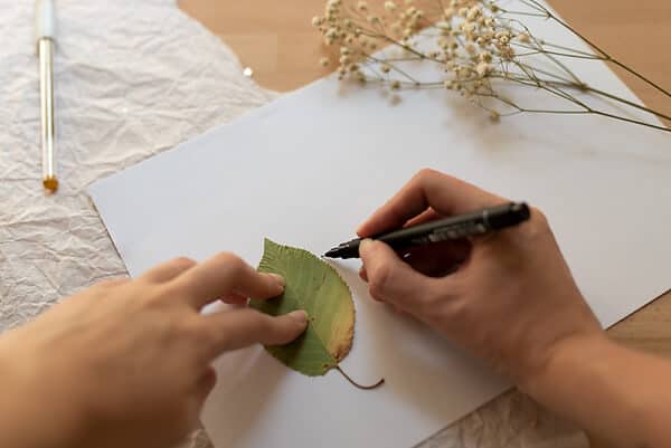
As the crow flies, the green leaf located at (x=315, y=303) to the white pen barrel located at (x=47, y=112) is 0.21 m.
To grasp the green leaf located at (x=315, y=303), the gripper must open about 0.06 m.
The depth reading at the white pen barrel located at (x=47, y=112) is 0.63 m.
